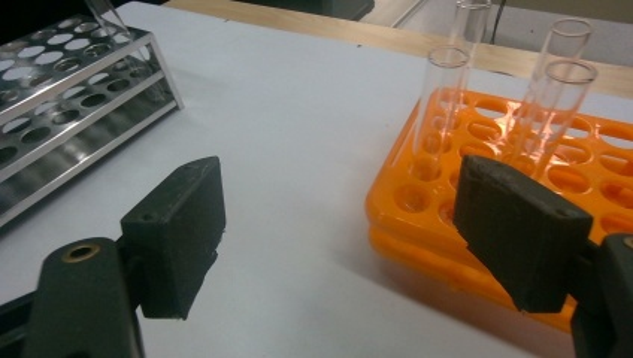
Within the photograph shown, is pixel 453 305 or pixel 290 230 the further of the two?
pixel 290 230

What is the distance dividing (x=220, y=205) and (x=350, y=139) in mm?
186

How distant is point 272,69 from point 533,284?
1.071 ft

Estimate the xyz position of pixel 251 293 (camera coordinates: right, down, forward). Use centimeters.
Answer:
(-3.7, 6.6, 18.6)

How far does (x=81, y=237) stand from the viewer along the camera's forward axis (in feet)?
0.720

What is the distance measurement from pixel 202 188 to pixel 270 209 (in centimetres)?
14.3

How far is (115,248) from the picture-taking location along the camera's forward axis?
6.6 cm

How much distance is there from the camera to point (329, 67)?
1.129 feet

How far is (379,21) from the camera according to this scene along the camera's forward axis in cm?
195.6

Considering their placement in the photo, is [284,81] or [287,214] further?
[284,81]

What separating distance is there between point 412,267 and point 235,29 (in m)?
0.385

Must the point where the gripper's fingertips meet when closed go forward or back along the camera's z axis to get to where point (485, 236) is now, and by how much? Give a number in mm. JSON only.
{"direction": "back", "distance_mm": 26}

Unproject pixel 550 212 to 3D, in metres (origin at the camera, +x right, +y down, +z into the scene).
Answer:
(0.049, 0.007, 0.067)

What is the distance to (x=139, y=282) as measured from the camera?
0.068m

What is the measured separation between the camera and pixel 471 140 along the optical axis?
0.614ft

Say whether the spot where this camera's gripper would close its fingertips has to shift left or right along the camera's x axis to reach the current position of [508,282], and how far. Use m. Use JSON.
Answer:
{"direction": "right", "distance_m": 0.038}

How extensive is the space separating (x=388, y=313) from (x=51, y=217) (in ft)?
0.794

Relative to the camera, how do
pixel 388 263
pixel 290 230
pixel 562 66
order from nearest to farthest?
pixel 562 66 < pixel 388 263 < pixel 290 230

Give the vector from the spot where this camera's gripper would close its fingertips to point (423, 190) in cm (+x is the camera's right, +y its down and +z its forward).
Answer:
(4.6, -0.1, 5.4)

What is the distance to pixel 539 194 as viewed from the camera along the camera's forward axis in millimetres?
74

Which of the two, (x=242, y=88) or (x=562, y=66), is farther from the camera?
(x=242, y=88)

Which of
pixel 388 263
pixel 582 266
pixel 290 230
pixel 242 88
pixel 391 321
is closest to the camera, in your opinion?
pixel 582 266

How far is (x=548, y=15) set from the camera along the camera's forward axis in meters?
1.913

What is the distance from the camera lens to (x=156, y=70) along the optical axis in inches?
11.03

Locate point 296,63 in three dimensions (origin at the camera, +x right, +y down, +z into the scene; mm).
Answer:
(-22, -126, 355)

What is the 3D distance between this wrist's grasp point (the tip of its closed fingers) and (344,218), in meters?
0.107

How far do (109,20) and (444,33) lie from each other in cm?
193.8
